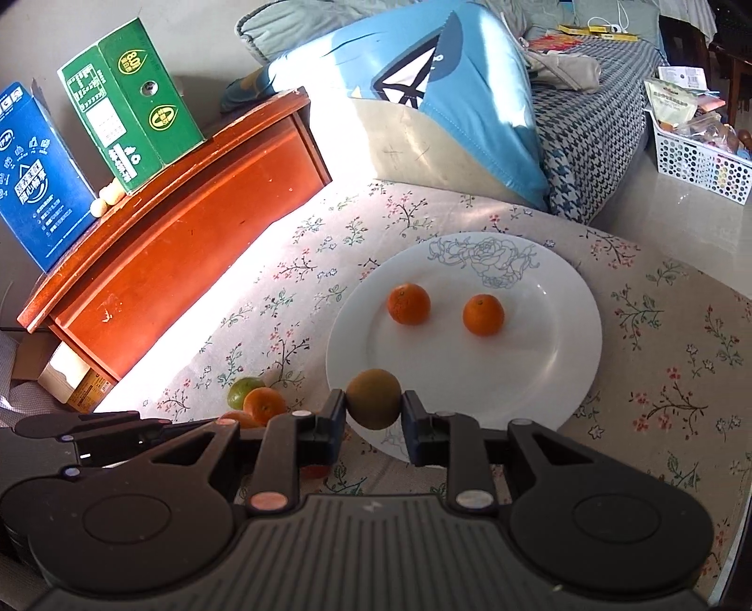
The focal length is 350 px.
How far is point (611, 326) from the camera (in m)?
0.208
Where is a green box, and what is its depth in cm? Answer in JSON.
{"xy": [118, 85], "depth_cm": 24.5}
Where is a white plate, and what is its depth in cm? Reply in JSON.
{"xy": [534, 370], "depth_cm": 20.9}
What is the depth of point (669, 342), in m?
0.179
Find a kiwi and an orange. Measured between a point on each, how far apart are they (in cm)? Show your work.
Kiwi: at (374, 391), depth ≈ 14.0 cm
Orange: at (484, 312), depth ≈ 22.6 cm
Offset across the image ≈ 8.1 cm
Depth offset = 22.6 − 14.0 = 8.6 cm
Total distance = √(offset across the image² + depth offset²) = √(8.1² + 8.6²) = 11.8 cm
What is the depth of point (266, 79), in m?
0.444
